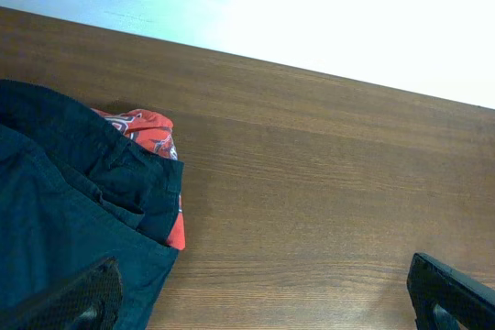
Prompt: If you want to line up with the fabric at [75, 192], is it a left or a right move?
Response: Left

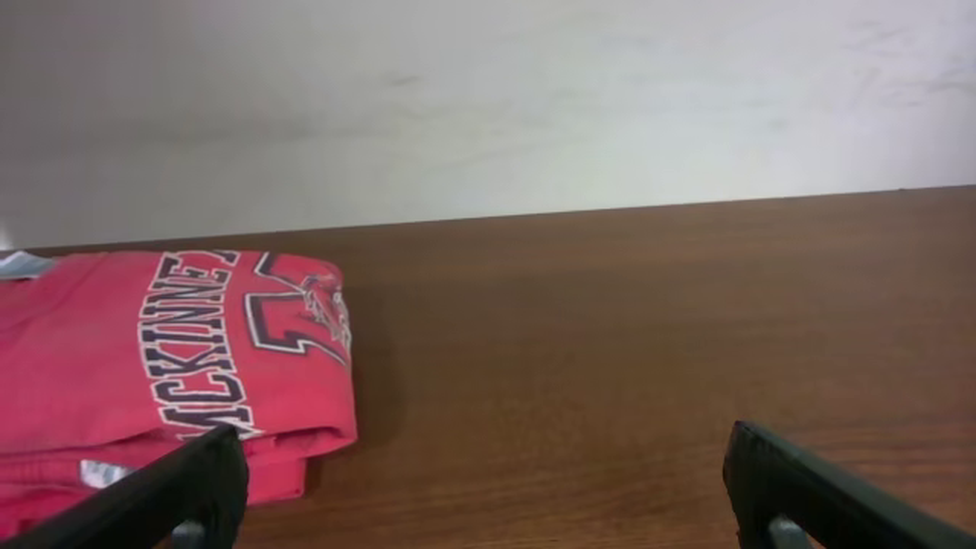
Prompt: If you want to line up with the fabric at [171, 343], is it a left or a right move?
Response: Left

